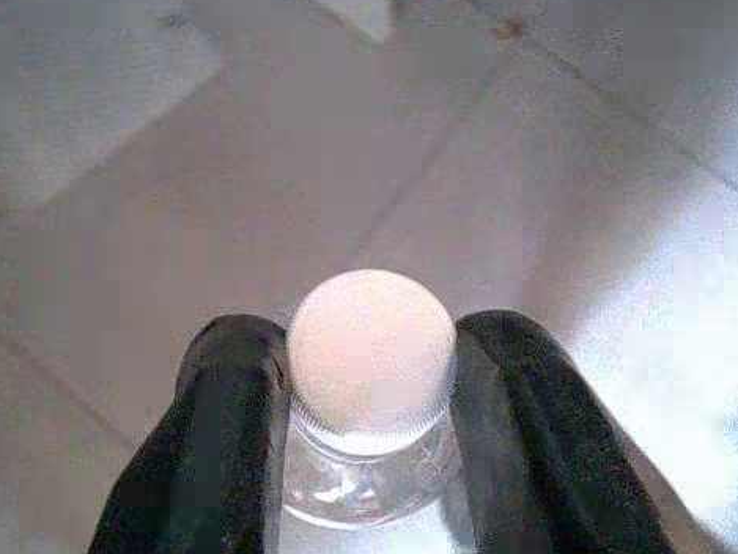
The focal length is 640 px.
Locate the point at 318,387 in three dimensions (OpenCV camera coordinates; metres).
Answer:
(-0.007, 0.016, 0.092)

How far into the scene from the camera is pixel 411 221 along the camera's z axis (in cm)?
64.6

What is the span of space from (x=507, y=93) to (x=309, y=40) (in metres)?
0.206

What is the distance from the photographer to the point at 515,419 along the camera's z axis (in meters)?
0.073

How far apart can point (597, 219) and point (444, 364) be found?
0.582 m

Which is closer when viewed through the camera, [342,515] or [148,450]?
[148,450]

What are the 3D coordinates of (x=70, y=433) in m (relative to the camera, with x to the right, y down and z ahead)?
(-0.321, 0.168, 0.665)

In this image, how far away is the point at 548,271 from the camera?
24.91 inches

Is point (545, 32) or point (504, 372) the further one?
point (545, 32)

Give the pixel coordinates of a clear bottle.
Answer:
(369, 472)

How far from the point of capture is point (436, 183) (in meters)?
0.647

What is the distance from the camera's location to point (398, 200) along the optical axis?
64.9 cm

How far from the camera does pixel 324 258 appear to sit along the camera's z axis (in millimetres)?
648

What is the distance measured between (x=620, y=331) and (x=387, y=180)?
264mm

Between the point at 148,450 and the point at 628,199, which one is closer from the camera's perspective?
the point at 148,450

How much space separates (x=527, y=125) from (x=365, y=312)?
591 millimetres

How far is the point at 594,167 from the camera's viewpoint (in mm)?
639

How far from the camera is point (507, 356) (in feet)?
0.263
